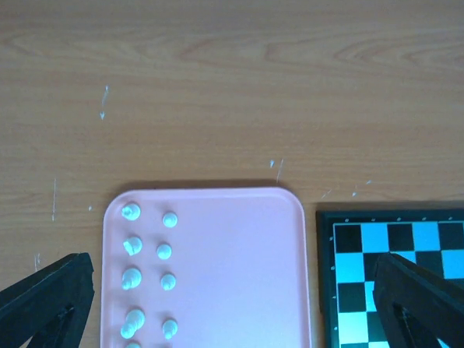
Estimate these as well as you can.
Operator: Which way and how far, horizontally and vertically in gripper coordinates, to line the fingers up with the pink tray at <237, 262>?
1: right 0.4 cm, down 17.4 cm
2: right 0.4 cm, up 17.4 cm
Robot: 1: right 0.4 cm, down 17.4 cm
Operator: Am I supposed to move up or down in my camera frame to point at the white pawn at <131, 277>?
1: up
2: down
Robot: 2: down
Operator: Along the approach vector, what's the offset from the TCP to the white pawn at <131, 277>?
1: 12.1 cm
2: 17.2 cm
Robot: 2: 17.2 cm
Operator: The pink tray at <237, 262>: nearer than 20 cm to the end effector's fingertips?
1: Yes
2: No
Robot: 2: No
